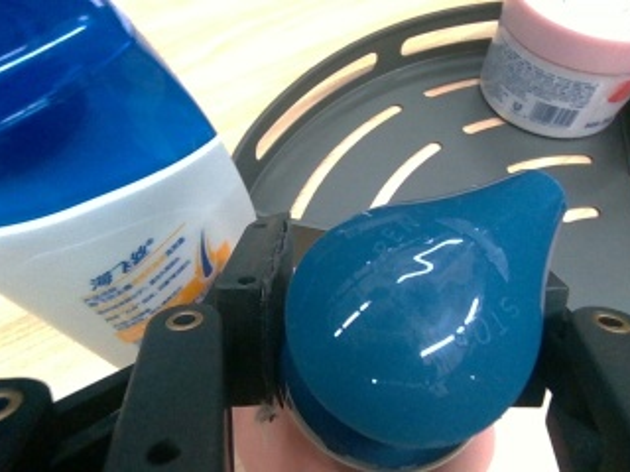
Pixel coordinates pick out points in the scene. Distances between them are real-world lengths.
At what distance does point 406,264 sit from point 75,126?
5.8 centimetres

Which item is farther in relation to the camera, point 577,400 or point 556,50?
point 556,50

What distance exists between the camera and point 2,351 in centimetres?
20.3

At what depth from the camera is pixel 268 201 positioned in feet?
0.809

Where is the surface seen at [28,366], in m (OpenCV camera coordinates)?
(-0.131, 0.060, 0.199)

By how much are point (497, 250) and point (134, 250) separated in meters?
0.072

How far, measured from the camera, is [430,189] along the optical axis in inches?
9.86

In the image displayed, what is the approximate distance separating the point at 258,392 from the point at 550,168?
24.5cm

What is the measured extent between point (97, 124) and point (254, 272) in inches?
1.42

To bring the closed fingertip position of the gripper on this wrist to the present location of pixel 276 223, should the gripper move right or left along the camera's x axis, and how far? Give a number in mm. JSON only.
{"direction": "left", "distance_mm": 24}

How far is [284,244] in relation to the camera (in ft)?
0.317

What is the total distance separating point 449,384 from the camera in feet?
0.219

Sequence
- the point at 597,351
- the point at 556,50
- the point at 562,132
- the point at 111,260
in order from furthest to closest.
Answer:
the point at 562,132
the point at 556,50
the point at 111,260
the point at 597,351

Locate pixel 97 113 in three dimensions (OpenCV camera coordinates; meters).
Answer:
(-0.034, -0.019, 0.068)

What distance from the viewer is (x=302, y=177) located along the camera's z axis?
0.256 m

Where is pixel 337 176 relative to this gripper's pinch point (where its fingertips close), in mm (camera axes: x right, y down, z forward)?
(-1, -44, 144)

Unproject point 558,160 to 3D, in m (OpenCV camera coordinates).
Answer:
(0.153, -0.048, 0.261)

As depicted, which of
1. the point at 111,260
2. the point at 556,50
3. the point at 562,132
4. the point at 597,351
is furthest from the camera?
the point at 562,132

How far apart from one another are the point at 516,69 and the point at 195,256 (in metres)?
0.234

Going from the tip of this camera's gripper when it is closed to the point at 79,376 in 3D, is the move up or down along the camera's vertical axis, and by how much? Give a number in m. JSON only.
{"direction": "down", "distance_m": 0.056}

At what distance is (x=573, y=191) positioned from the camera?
247mm

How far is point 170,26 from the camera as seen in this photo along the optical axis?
340 millimetres

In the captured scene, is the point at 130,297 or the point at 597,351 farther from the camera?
the point at 130,297

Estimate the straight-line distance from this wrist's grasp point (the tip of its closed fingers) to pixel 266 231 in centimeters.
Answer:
3.0

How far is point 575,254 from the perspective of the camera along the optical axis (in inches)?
8.85

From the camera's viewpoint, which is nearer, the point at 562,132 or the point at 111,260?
the point at 111,260

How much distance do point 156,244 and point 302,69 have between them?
249mm
